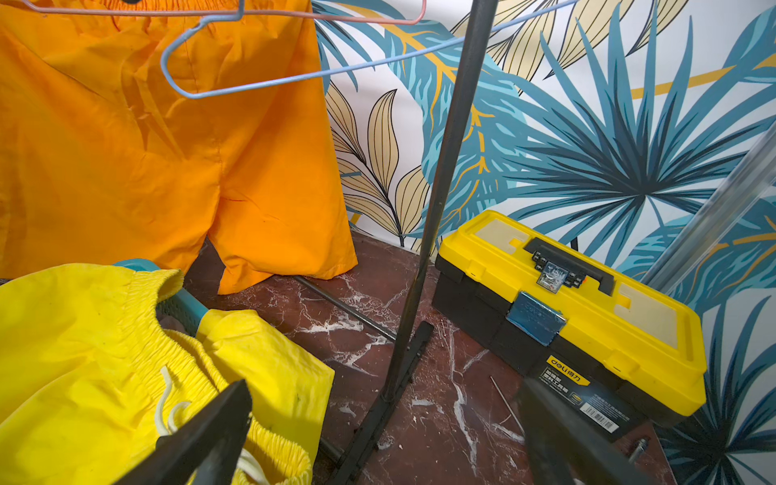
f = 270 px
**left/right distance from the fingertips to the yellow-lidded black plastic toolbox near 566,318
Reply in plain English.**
Seen from the wrist camera, the yellow-lidded black plastic toolbox near 566,318 is offset from the fingertips by 25.4 cm to the right.

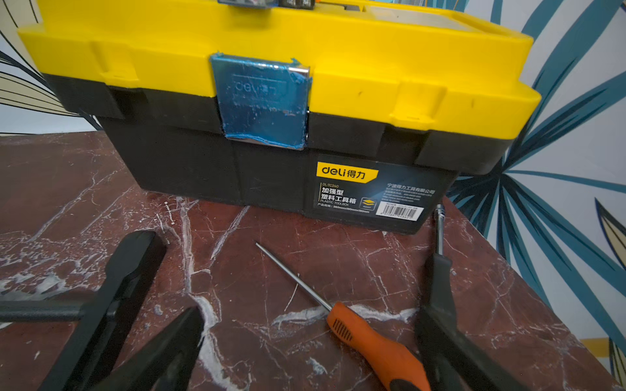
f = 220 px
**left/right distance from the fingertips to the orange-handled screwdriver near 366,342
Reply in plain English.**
Seen from the wrist camera, the orange-handled screwdriver near 366,342 is offset from the fingertips by 4.2 cm to the right.

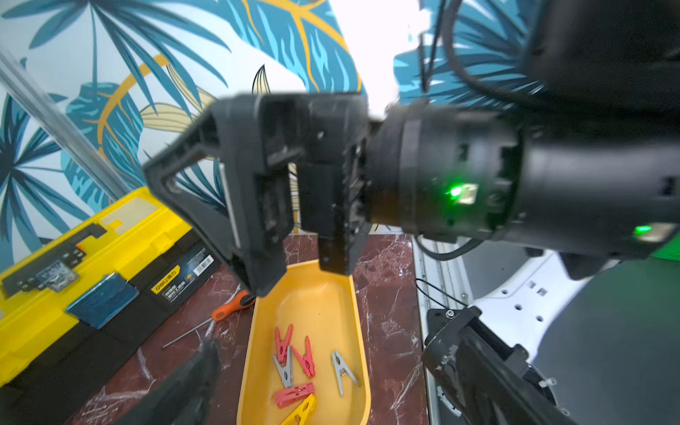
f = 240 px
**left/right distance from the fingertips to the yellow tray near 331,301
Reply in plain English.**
Seen from the wrist camera, the yellow tray near 331,301 is offset from the fingertips by 1.5 cm to the left.

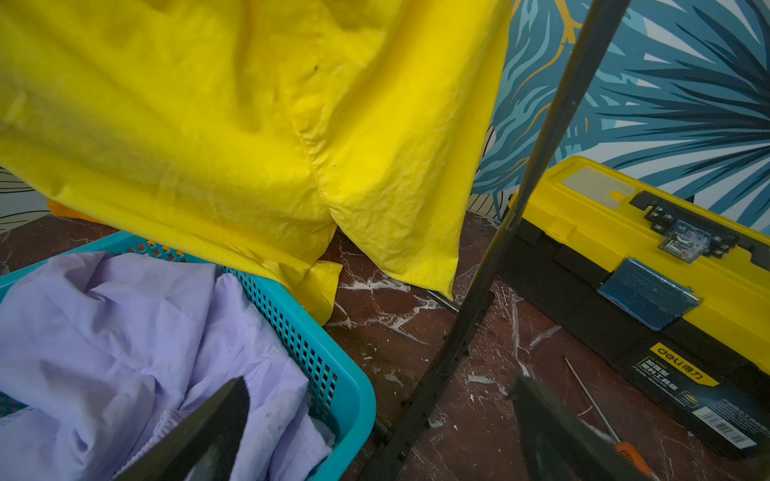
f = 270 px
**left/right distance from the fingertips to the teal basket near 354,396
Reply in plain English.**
Seen from the wrist camera, the teal basket near 354,396 is offset from the fingertips by 2.1 cm to the left.

